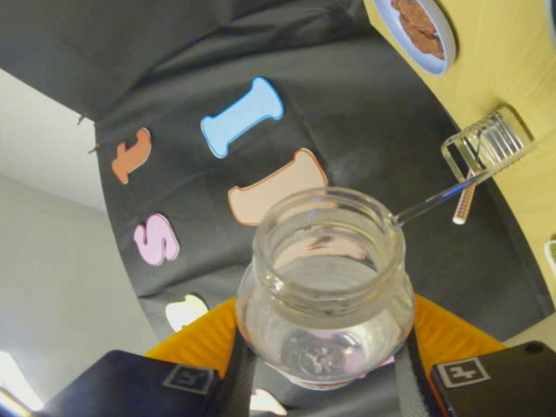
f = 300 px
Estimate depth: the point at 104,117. 57.5 in
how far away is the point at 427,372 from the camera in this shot 3.0 in
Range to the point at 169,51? 44.2 in
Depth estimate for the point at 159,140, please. 48.7 in
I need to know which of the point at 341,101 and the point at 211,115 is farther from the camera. the point at 211,115
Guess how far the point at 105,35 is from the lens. 36.7 in
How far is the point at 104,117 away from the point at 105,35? 24.7 in
